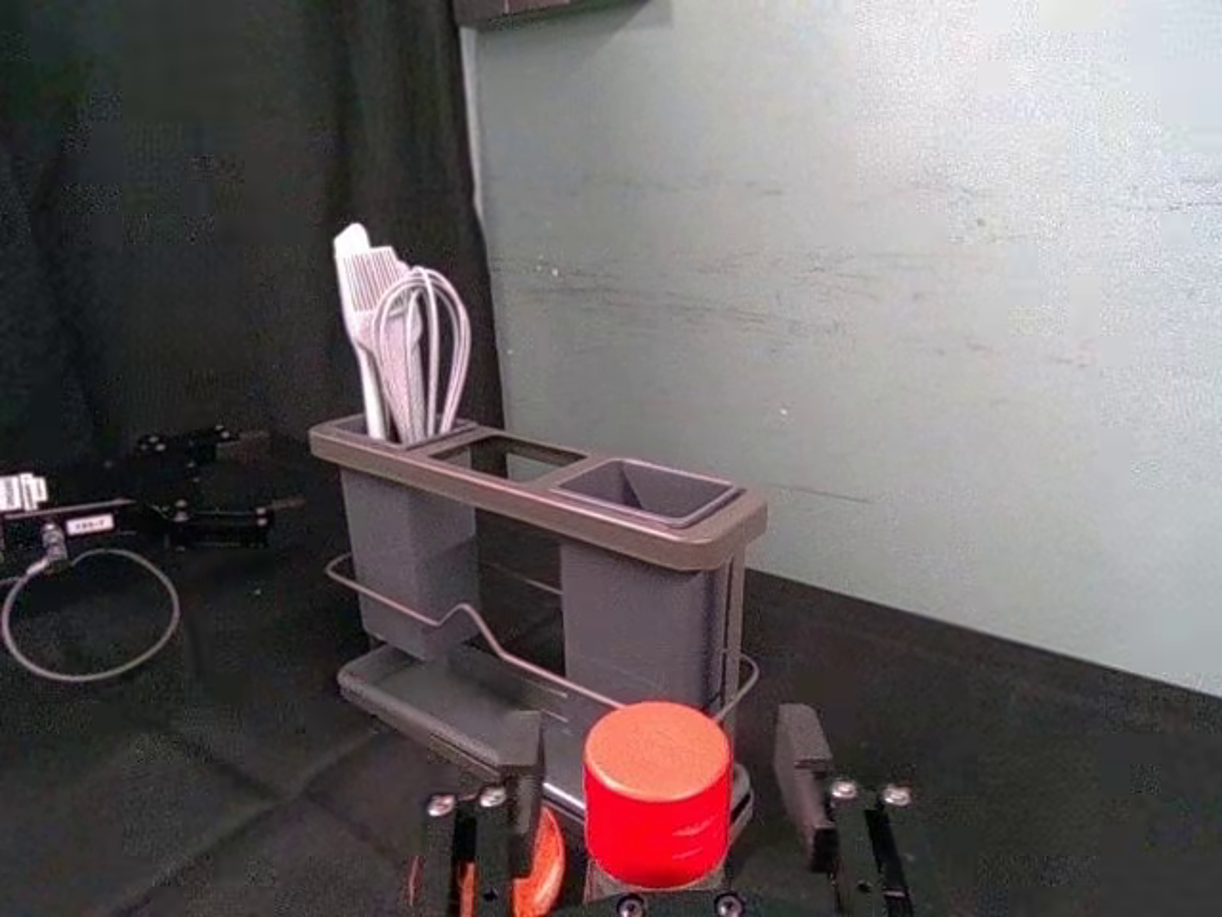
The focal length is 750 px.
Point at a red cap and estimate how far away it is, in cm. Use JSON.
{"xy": [661, 795], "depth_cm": 13.5}
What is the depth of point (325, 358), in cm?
96.4
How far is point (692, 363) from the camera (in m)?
0.898
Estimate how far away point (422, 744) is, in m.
0.395
